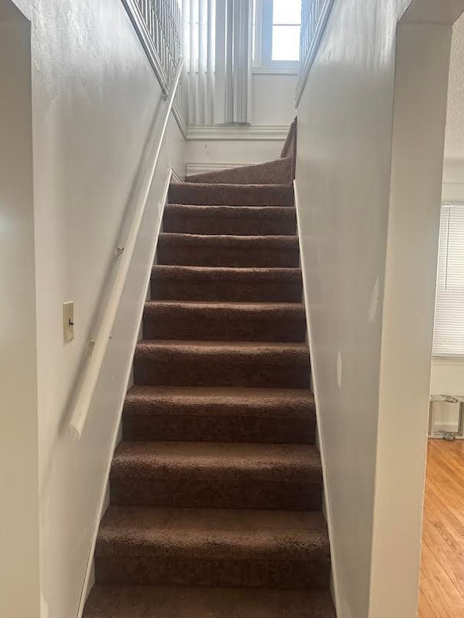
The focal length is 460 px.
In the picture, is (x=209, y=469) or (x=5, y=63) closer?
(x=5, y=63)

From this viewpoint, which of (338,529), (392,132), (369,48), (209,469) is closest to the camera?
(392,132)

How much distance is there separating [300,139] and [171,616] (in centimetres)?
254

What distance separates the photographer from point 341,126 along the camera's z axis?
161 cm

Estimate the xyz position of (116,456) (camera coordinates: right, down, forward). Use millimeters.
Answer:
(-468, 598, 1863)

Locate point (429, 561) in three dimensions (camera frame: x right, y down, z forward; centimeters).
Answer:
(102, 131, 237)

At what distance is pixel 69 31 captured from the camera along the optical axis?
127cm

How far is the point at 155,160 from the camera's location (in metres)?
2.37

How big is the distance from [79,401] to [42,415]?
0.42 ft

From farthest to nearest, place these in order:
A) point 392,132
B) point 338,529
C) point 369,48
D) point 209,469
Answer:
1. point 209,469
2. point 338,529
3. point 369,48
4. point 392,132

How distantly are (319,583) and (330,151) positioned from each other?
1611 mm

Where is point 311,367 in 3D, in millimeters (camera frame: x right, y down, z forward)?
(376, 280, 2195)

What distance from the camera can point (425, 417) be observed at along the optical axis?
106 cm

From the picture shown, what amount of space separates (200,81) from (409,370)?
13.0ft

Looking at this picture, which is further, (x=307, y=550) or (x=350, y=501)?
(x=307, y=550)

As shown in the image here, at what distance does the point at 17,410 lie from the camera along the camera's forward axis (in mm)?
1127

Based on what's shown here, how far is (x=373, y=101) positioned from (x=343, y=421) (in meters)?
0.93

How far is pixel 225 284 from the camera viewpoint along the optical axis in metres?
2.65

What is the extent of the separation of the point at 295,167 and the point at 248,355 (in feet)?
5.16

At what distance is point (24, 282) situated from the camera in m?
1.08

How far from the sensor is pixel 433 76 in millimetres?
999

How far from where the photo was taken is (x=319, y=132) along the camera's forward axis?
6.87 feet
